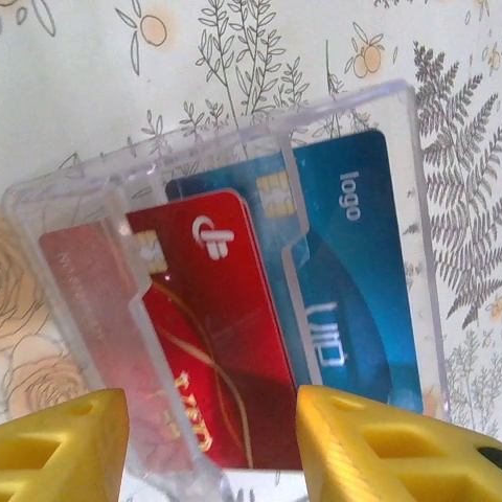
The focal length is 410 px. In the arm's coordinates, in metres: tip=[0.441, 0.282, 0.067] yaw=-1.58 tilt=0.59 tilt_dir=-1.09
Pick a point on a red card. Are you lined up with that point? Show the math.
Red card: pixel (212, 318)
Spot straight below the gripper: (180, 376)
Offset right in the picture: about 0.005 m
Offset up in the picture: about 0.018 m
Picture right, in the arm's axes = (cos(yaw), sin(yaw)) = (cos(-1.58), sin(-1.58)) = (-0.009, -1.000)
Picture up, in the arm's axes = (-sin(yaw), cos(yaw)) = (1.000, -0.009)
Move = offset right * picture right + offset up * picture up = 0.005 * (-0.009, -1.000) + 0.018 * (1.000, -0.009) = (0.018, -0.005) m
New position = tip + move = (0.441, 0.282) + (0.018, -0.005) = (0.459, 0.277) m
Length of the move = sqrt(0.018^2 + (-0.005)^2) = 0.019 m
Lined up (within 0.02 m)? 0.019 < 0.02, so yes
